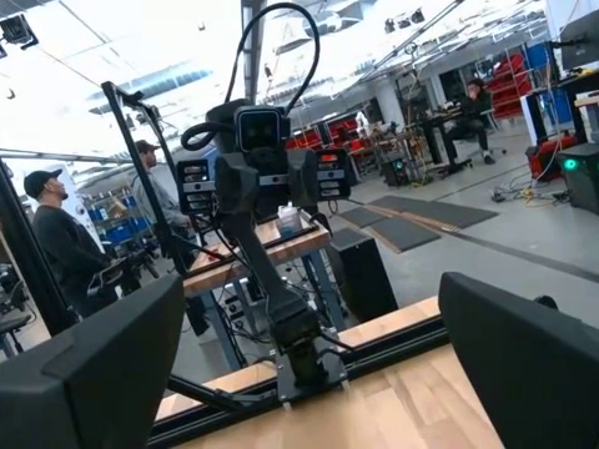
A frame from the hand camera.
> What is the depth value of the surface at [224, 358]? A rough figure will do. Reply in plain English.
The surface at [224, 358] lies at roughly 2.8 meters from the camera.
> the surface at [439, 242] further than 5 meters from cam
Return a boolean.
false
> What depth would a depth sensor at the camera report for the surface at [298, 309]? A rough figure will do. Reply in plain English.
The range from the camera to the surface at [298, 309] is 0.7 meters.
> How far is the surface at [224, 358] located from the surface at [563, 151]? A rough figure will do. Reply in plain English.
Going straight from the surface at [224, 358] to the surface at [563, 151] covers 3.2 meters.
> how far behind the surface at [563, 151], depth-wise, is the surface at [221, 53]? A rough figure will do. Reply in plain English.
Seen from the camera, the surface at [221, 53] lies further off than the surface at [563, 151] by about 1.7 meters.
